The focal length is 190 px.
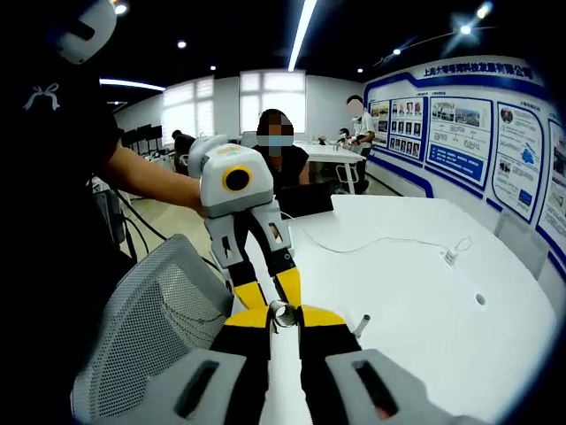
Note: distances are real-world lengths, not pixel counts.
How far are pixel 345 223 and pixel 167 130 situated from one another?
5271 mm

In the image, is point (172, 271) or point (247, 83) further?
point (247, 83)

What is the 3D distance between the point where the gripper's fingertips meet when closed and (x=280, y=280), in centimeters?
3.8

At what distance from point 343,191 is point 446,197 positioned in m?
1.52

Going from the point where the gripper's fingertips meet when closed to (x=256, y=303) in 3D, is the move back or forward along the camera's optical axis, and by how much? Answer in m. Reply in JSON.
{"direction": "forward", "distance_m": 0.027}

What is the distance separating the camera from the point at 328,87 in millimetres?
3679

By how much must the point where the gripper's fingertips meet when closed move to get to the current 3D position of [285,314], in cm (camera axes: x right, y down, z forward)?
(-0.5, 0.2, -1.2)

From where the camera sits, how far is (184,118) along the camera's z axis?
377.4 cm

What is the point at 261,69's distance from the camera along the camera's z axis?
3.41 m

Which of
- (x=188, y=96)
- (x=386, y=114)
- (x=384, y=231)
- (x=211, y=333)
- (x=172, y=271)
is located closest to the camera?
(x=172, y=271)

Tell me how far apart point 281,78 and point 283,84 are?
0.587 ft

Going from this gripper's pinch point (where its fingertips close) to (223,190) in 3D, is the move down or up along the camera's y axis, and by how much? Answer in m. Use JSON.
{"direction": "up", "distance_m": 0.088}

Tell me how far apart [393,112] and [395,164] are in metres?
1.02

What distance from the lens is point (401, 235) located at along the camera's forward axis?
522 millimetres

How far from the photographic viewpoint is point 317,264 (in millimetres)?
424

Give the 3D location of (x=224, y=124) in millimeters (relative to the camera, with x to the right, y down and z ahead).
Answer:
(-1528, -2337, 3991)

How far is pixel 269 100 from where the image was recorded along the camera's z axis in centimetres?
381.7

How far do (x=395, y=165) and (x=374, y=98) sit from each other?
1.72m

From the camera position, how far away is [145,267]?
0.657 ft

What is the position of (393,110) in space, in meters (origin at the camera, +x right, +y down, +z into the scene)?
(2.045, -2.089, 2.690)

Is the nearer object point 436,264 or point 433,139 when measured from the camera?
point 436,264

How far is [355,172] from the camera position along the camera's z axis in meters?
2.33

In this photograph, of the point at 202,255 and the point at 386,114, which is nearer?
the point at 202,255

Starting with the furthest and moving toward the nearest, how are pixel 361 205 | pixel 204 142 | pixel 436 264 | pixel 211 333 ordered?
pixel 361 205 > pixel 436 264 > pixel 211 333 > pixel 204 142

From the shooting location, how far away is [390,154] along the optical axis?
3.12 meters

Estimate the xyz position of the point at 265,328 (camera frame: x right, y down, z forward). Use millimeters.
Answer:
(-10, 51, 76)

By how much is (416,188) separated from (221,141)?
322.0cm
